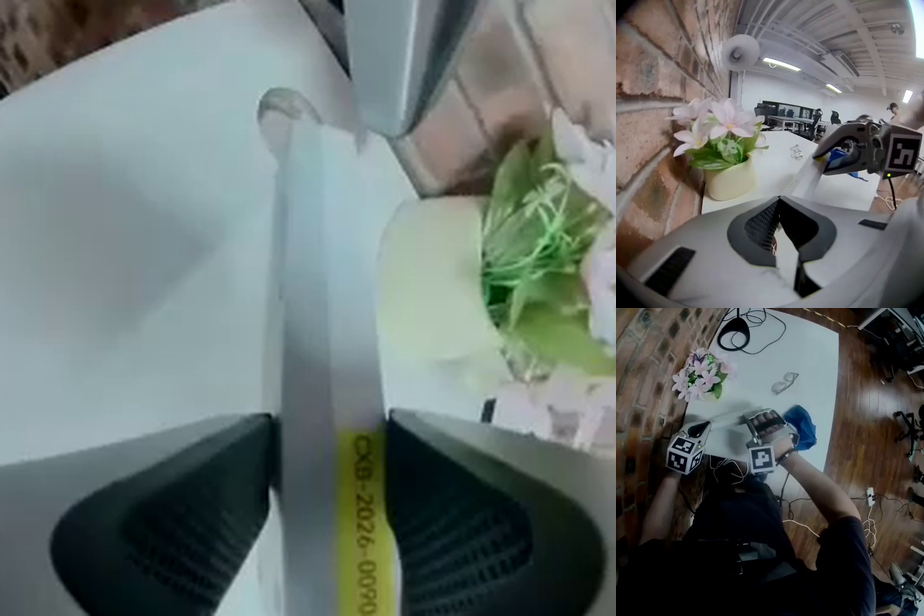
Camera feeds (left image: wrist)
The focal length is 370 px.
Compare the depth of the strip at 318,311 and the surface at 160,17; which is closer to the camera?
the strip at 318,311
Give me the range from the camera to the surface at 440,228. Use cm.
23.9cm
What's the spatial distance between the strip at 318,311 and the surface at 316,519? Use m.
0.061m
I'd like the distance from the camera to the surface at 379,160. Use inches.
11.0in
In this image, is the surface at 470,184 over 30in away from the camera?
no
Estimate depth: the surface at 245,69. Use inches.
7.4in
